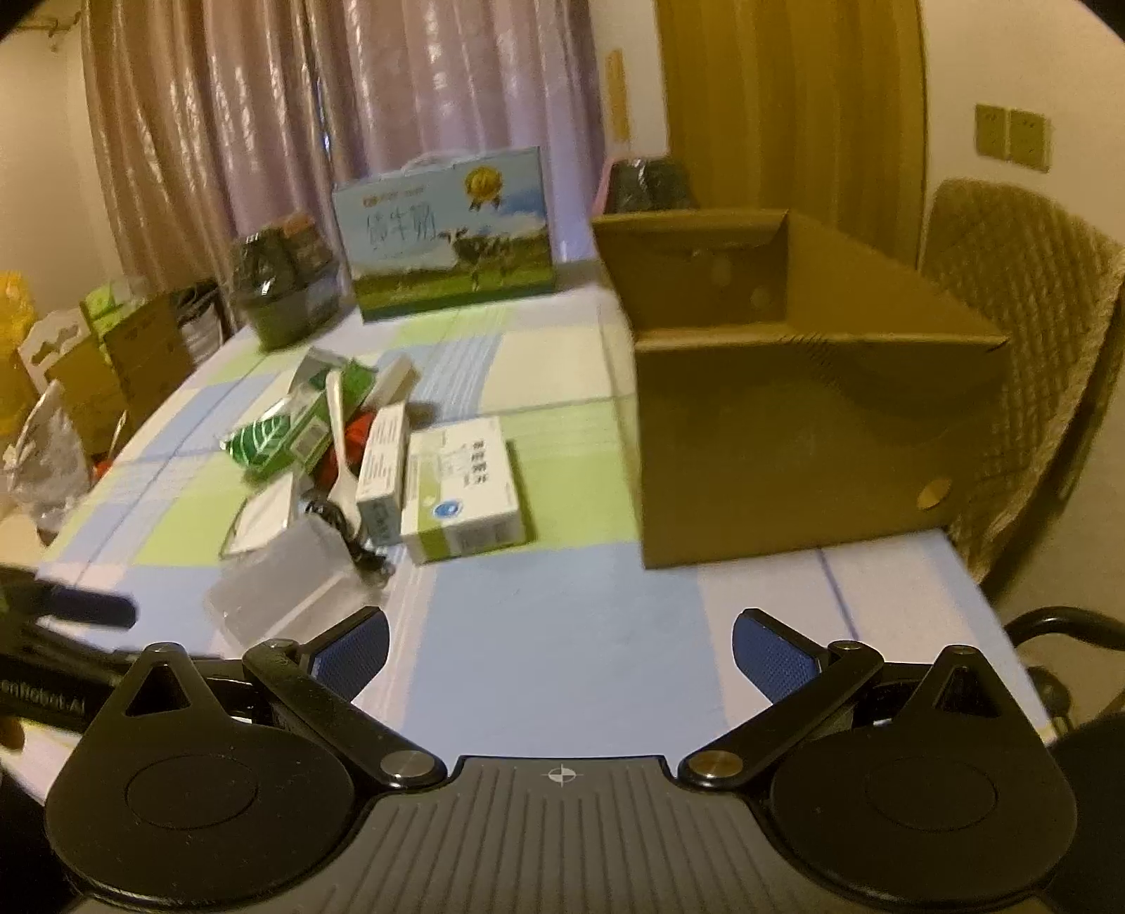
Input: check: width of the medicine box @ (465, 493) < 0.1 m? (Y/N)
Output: Y
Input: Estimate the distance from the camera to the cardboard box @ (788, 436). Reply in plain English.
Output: The cardboard box @ (788, 436) is at a depth of 0.23 m.
